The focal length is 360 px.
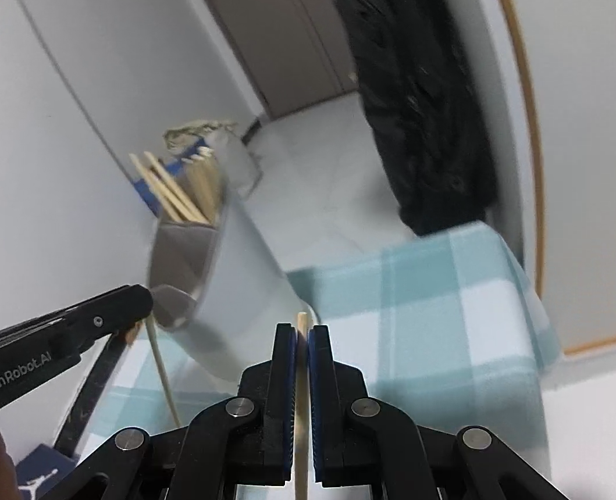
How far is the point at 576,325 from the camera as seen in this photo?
0.40m

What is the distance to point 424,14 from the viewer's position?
0.33 m

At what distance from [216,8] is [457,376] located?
2.67m

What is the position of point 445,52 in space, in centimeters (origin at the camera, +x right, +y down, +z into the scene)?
(16.2, -23.1, 35.4)

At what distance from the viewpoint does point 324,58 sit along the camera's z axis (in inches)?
87.57

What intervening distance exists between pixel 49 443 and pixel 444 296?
123.6cm

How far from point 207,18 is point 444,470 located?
2725mm

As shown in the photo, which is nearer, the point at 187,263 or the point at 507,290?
the point at 507,290

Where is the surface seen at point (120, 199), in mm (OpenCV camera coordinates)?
(-773, -205, 1329)

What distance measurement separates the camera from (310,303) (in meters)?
0.36

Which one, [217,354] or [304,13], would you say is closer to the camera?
[217,354]

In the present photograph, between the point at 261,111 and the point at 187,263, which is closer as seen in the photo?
the point at 187,263

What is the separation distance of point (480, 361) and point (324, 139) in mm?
1791

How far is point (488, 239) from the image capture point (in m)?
0.31

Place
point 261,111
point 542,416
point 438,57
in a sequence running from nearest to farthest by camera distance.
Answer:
point 542,416
point 438,57
point 261,111

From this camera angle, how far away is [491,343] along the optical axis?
0.23m

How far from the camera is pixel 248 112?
2.50 meters

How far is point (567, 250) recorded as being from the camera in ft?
1.04

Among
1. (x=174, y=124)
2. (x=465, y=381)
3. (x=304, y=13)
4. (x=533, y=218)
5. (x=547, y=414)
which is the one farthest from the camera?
(x=304, y=13)

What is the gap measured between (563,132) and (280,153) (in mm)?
1862

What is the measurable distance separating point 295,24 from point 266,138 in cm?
83.1

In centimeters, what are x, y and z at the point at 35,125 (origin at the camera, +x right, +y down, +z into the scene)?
(-99.3, -44.7, 97.2)

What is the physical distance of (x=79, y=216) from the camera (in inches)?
44.63
